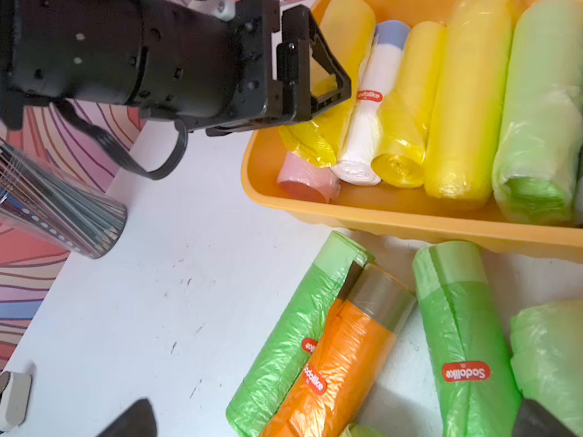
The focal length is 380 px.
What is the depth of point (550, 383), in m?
0.18
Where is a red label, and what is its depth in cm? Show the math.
Location: (464, 371)
Edges: (441, 372), (490, 370)
Size in pixels = √((490 - 441)² + (372 - 370)²) = 49 px
Physical size ≈ 2.5 cm
Depth = focal length × physical size / size in pixels = 380 × 2.5 / 49 = 19.4 cm
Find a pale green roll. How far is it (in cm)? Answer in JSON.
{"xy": [543, 129], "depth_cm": 22.1}
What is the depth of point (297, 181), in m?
0.33
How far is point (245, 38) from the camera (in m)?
0.22
